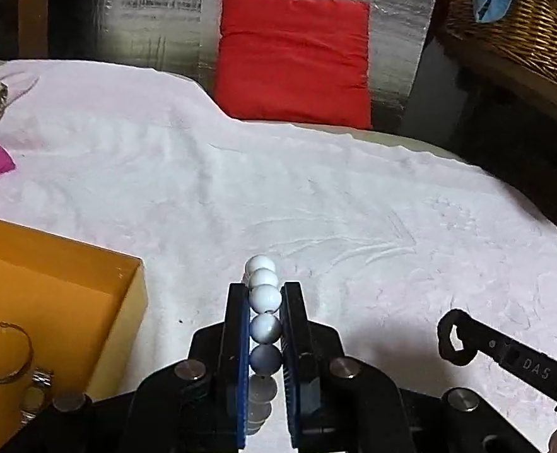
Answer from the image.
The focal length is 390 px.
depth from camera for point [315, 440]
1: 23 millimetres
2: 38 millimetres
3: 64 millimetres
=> 3
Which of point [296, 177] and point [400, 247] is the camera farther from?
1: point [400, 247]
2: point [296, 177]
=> 2
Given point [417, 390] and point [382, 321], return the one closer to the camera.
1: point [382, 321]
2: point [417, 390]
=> 2
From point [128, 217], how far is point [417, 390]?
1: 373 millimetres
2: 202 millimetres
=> 1
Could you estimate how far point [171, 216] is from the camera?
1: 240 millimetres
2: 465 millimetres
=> 2
